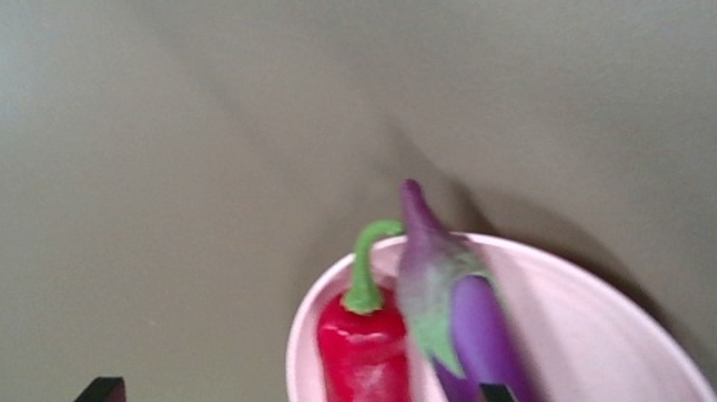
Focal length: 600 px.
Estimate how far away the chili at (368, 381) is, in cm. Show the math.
Real size ≈ 3.9 cm
Endpoints: (325, 386), (408, 378)
Apparent size = √((408 − 325)² + (386 − 378)²) = 83 px
Depth = focal length × real size ÷ apparent size = 600 × 3.9 ÷ 83 = 28.2 cm
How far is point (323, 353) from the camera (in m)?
0.275
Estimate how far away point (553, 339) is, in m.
0.254
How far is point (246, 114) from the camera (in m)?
0.309
